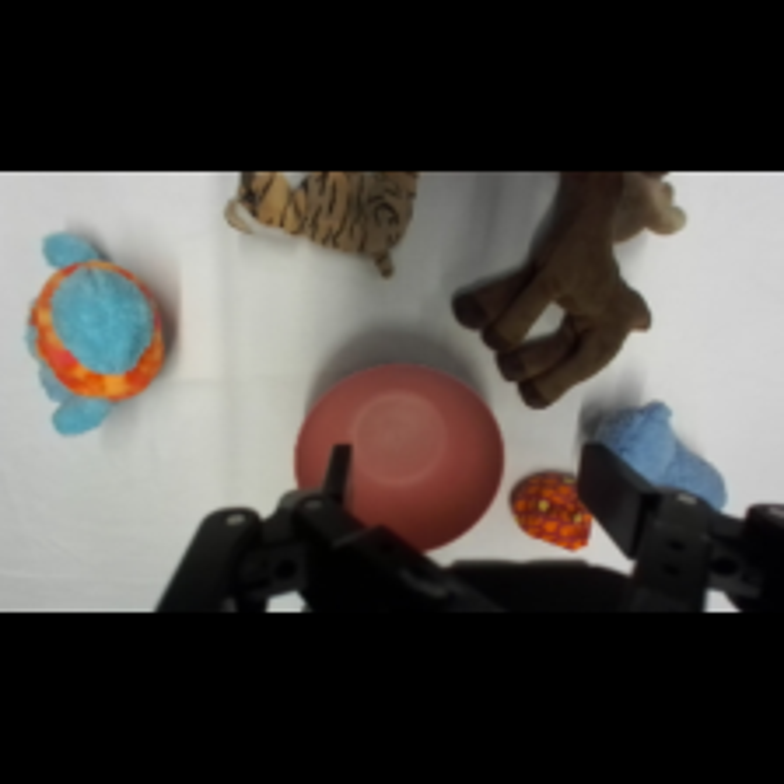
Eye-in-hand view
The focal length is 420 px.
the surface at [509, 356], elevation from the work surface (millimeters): 17
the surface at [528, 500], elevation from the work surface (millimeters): 32
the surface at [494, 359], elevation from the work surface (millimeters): 0
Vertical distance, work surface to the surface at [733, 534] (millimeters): 295
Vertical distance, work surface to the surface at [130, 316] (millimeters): 77
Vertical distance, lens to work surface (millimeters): 385
